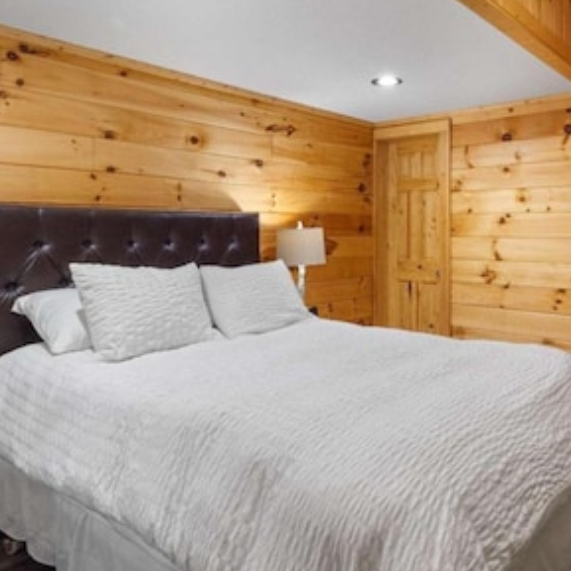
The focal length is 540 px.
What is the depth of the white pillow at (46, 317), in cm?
220.5
